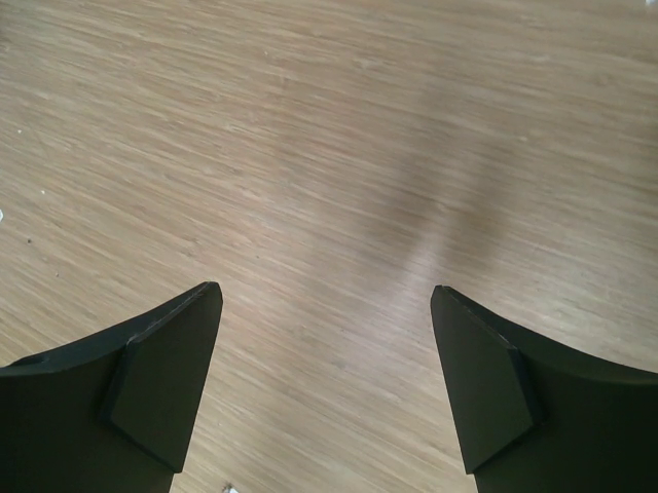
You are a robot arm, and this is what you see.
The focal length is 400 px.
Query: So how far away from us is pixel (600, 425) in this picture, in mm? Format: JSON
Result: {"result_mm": 57}
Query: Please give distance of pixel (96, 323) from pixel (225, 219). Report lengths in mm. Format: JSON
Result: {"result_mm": 175}
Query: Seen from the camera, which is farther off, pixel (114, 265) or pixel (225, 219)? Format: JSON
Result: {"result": "pixel (114, 265)"}
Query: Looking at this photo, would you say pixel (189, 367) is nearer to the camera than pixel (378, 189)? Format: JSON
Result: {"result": true}
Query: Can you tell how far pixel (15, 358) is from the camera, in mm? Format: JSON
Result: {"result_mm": 411}
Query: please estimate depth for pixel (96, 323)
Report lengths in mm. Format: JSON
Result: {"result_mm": 362}
